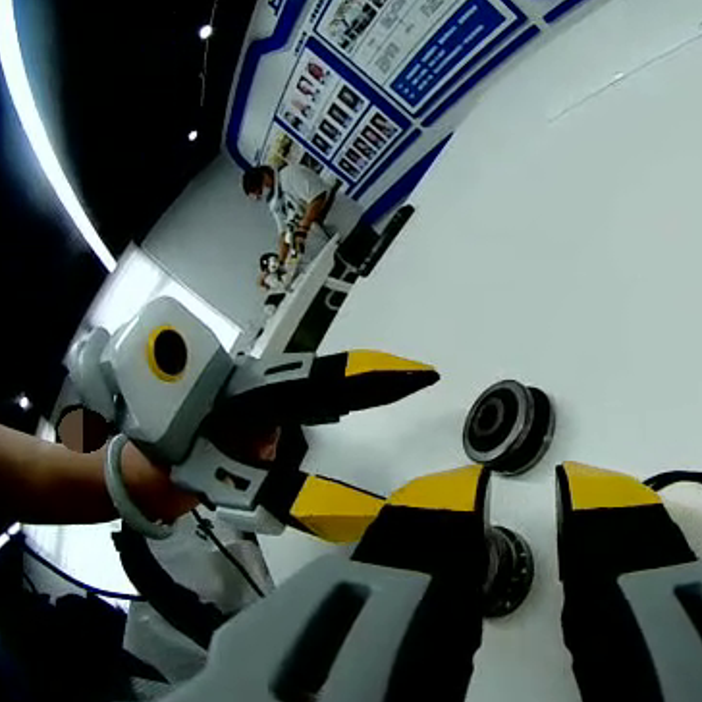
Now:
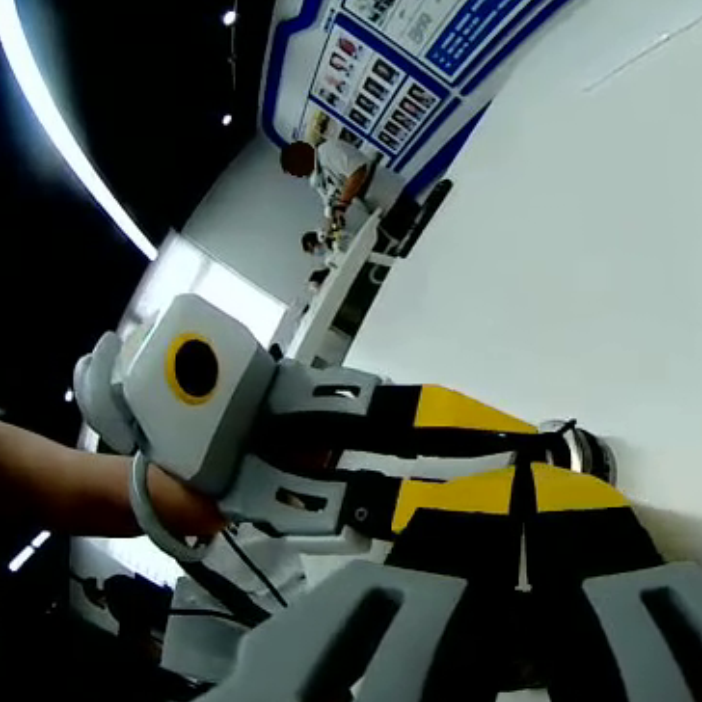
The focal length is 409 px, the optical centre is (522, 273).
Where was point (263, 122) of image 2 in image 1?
[227, 142]
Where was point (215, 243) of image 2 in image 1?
[173, 261]
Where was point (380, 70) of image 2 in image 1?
[346, 97]
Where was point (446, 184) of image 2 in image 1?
[407, 209]
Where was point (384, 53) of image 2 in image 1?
[351, 80]
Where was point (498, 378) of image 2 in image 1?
[459, 365]
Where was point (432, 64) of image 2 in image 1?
[397, 94]
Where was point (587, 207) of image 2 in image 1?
[538, 222]
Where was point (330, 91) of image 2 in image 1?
[295, 115]
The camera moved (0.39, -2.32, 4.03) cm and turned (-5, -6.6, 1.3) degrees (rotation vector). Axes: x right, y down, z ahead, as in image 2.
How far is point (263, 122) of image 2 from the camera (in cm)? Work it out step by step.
Match in image 1: (227, 142)
Lens distortion: too large to triangulate
Estimated depth ≈ 372.1 cm
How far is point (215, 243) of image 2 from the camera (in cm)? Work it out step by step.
Match in image 1: (173, 261)
Lens distortion: too large to triangulate
Estimated depth ≈ 355.8 cm
